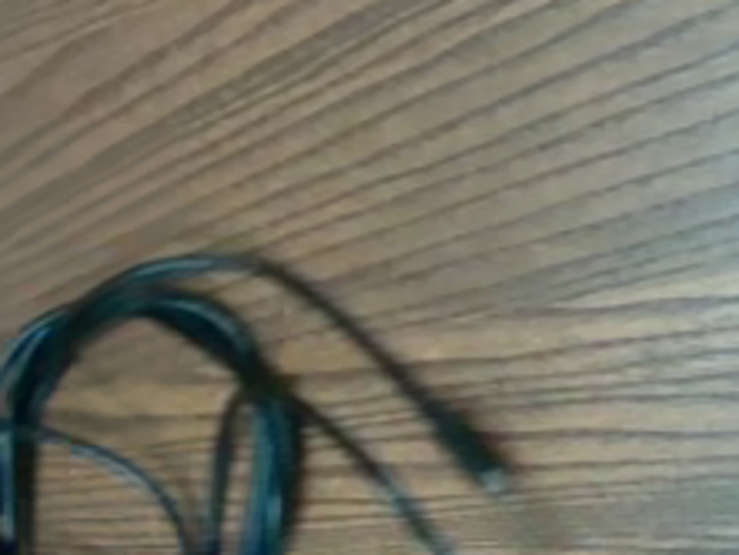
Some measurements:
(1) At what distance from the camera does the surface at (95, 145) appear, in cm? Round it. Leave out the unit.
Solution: 40
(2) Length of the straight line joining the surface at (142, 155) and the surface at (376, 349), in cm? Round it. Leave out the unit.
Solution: 11
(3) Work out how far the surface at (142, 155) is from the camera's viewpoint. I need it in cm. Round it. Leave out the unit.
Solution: 39
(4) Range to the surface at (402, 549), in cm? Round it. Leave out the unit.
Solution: 34
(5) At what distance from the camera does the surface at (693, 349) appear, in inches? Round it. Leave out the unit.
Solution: 11
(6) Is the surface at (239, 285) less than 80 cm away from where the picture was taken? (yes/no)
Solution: yes
